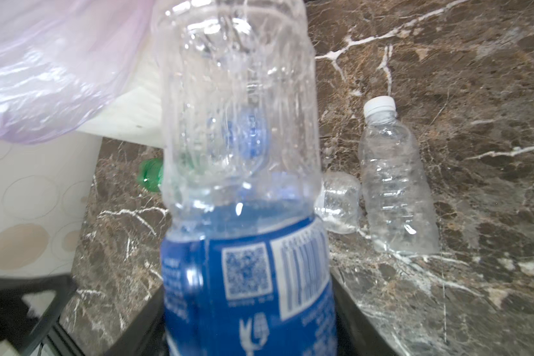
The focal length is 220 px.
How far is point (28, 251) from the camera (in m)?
0.546
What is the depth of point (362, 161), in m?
0.243
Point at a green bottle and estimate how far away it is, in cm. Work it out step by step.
Pixel: (151, 168)
Edges: (147, 189), (154, 158)
Span in pixels = √((154 - 147)² + (189 - 158)²) = 32 px
True span ≈ 5.5 cm
Depth = focal length · true span / span in pixels = 220 · 5.5 / 32 = 37.8 cm
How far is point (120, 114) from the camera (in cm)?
23.1
